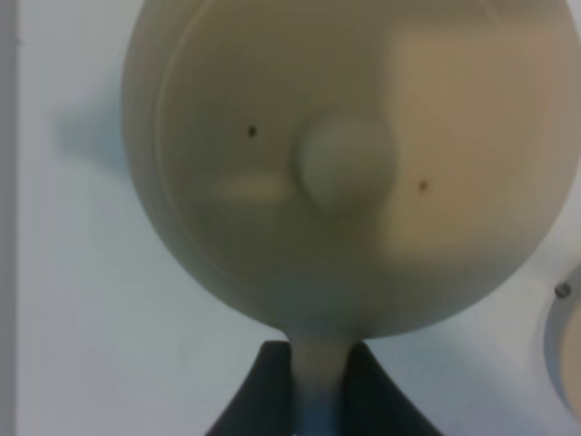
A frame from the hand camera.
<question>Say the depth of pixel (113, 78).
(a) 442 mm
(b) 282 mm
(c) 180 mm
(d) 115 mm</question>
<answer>b</answer>
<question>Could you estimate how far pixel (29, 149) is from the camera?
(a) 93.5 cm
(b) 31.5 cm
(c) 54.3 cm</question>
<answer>b</answer>
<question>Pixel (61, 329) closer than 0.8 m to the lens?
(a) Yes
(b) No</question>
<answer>a</answer>
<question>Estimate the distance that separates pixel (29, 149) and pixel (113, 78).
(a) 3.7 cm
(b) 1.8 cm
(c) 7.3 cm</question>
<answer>c</answer>
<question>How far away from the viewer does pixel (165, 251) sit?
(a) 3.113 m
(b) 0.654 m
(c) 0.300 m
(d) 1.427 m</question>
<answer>c</answer>
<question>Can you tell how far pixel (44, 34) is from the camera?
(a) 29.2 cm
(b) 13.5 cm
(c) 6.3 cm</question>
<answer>a</answer>
